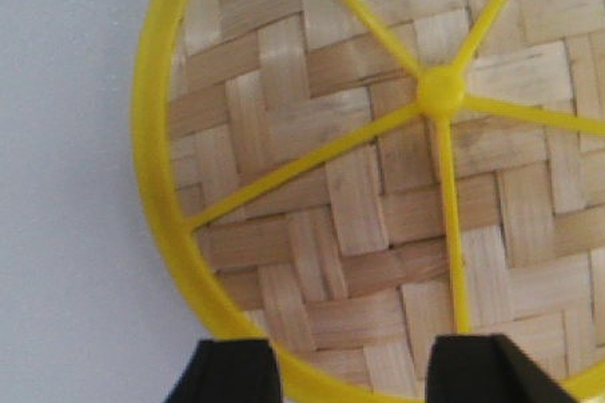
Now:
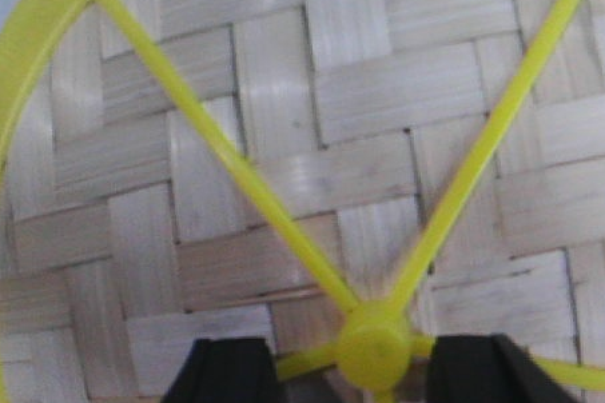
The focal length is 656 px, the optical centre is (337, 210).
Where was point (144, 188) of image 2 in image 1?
[284, 19]
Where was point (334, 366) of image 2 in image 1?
[411, 121]
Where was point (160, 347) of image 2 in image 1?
[293, 124]
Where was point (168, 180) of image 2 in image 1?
[300, 12]
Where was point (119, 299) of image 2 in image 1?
[264, 96]
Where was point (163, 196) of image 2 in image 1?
[297, 22]
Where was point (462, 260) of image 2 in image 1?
[497, 48]
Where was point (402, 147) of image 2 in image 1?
out of view
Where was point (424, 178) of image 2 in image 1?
out of view
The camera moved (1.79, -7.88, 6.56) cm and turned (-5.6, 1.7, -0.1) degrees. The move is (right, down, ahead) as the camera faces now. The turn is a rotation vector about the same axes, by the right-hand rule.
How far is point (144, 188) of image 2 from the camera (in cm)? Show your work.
Match in image 1: (284, 19)
Lens distortion: small
With the camera's turn undone = (284, 19) rotated by (5.6, -1.7, 0.1) degrees = (263, -54)
Parallax in y = -54 - 188 = -242 px
Pixels from centre = -54 - 210 = -264 px
Depth = (focal length * move down - pixels from centre * move ahead) / parallax = (656 * (-7.88) - (-264) * 6.56) / (-242) = (-5169.28 - (-1731.84)) / (-242) = -3437.44 / (-242) = 14.2 cm
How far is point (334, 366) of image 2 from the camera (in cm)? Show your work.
Match in image 1: (411, 121)
Lens distortion: small
With the camera's turn undone = (411, 121) rotated by (5.6, -1.7, 0.1) degrees = (393, 55)
Parallax in y = 55 - 366 = -311 px
Pixels from centre = 55 - 210 = -155 px
Depth = (focal length * move down - pixels from centre * move ahead) / parallax = (656 * (-7.88) - (-155) * 6.56) / (-311) = (-5169.28 - (-1016.8)) / (-311) = -4152.48 / (-311) = 13.4 cm
